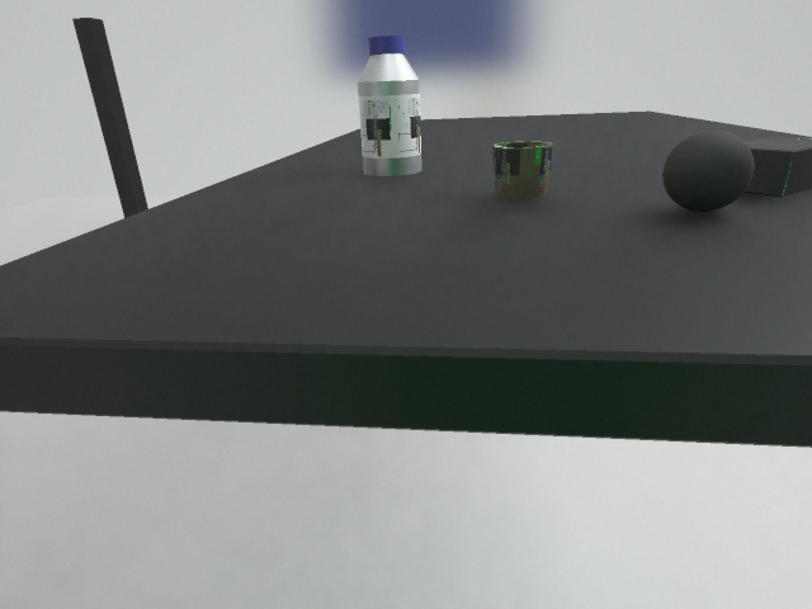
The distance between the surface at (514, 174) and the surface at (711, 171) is 11.1 cm.
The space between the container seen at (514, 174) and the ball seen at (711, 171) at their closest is 6.9 cm.
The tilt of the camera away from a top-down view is 67°.
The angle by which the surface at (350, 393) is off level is 90°.
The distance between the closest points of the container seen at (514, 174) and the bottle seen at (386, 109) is 11.0 cm.
